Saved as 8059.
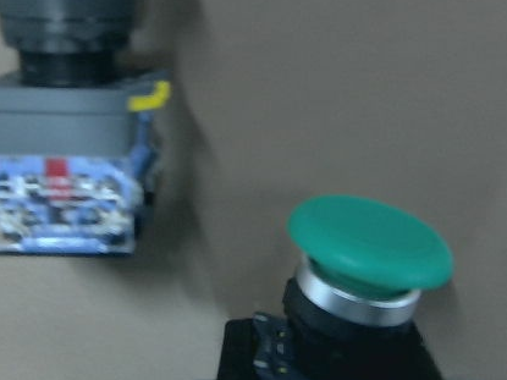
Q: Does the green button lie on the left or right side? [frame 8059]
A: Right
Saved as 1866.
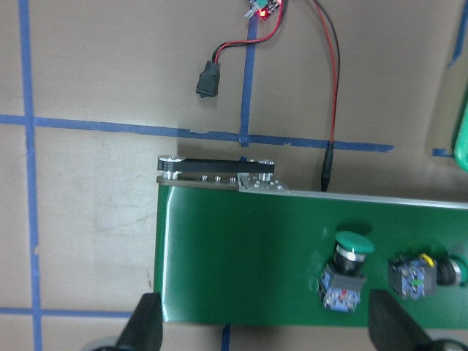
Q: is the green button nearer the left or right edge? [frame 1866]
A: Right
